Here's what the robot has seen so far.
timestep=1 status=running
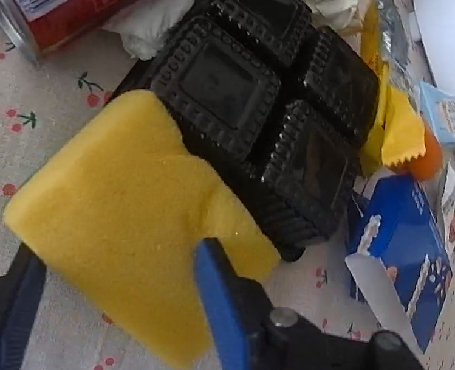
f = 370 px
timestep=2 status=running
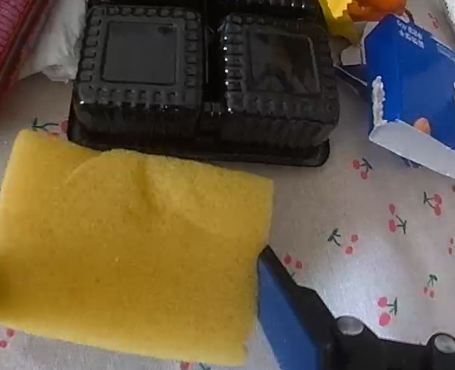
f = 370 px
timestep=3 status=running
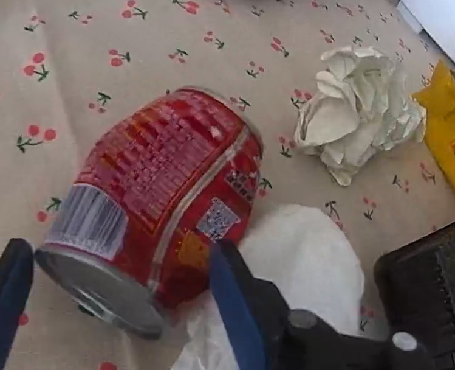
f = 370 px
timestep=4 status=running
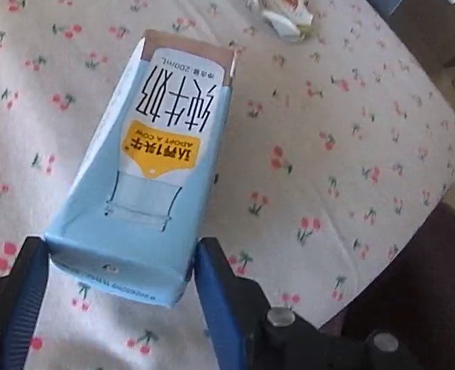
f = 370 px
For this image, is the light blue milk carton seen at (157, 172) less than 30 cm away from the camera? Yes.
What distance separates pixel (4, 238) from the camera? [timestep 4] The camera is 14.7 cm from pixel (4, 238).
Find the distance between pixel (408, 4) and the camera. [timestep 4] I'd estimate 46.6 cm.
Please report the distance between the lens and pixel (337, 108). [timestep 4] I'd say 25.7 cm.
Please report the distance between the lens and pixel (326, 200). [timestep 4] 21.3 cm from the camera.
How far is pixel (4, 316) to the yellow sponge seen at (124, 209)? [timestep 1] Around 4.3 cm, point to point.
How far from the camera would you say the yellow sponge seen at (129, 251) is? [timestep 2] 10.4 cm, roughly.
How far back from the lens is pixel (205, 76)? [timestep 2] 13.3 cm or so.
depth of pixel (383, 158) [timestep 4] It's 25.5 cm away.
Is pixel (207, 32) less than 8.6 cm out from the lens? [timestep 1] No.
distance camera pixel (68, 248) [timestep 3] The depth is 9.8 cm.
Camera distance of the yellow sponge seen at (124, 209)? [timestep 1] The yellow sponge seen at (124, 209) sits about 9.8 cm away.
